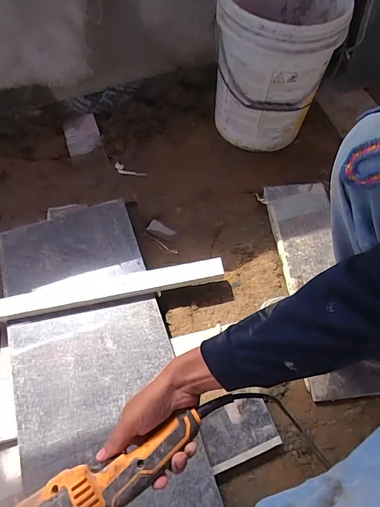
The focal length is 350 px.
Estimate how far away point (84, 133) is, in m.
1.050
